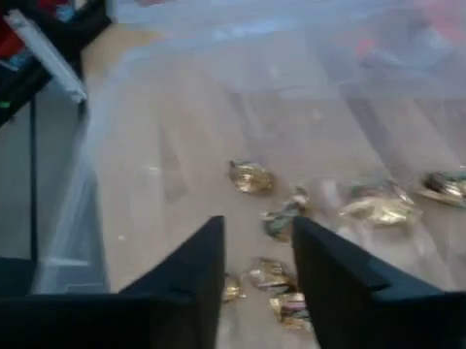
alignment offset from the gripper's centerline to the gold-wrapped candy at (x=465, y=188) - right: 151 millimetres, down: 29 millimetres
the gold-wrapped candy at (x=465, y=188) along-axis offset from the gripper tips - 104 millimetres
